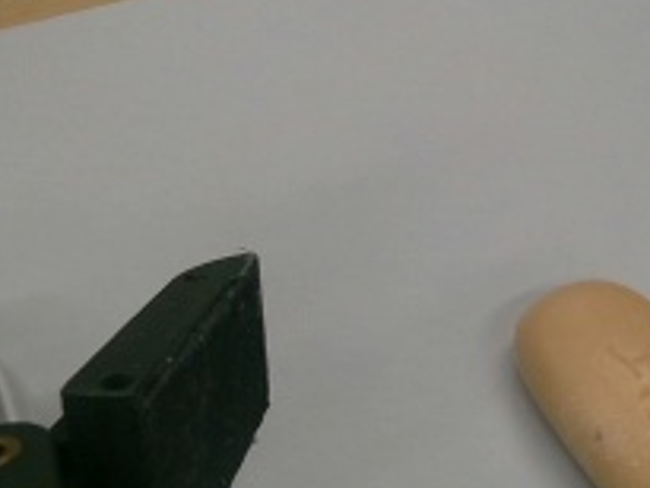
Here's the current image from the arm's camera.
more distant of the spot at 356,435 / the soap at pixel 638,410 - the spot at 356,435
Euclidean distance the soap at pixel 638,410 to the spot at 229,137 - 7.9 in
estimated 3D distance, the spot at 252,198 to the spot at 426,305 - 3.4 in
shallower of the spot at 229,137 and the spot at 426,305 - the spot at 426,305
camera range to the spot at 252,198 - 11.3 in
the spot at 106,283 range from camera - 10.4 in
the spot at 429,372 depth - 9.2 in
the spot at 375,207 distance from viewpoint - 11.0 in
